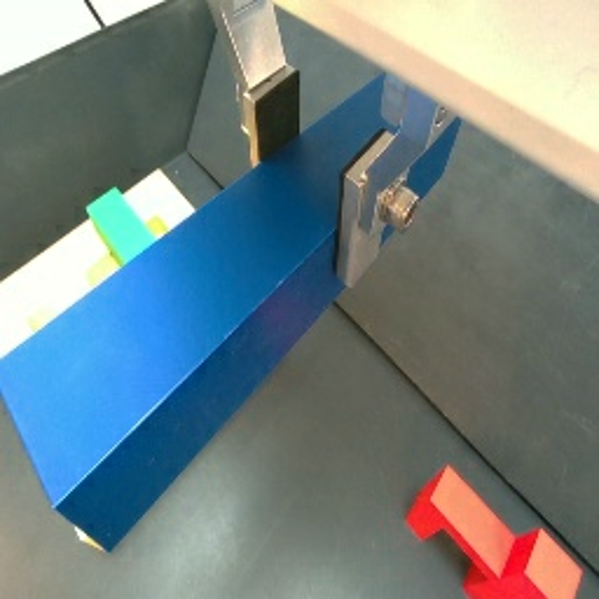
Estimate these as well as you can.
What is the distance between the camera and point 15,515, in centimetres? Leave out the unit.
34
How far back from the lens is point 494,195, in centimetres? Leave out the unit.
36
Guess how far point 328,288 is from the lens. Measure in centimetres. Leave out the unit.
14
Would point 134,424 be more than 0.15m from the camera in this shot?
No
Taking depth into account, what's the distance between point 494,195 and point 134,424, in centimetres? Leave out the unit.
38
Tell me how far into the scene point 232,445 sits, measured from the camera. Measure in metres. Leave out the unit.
0.38
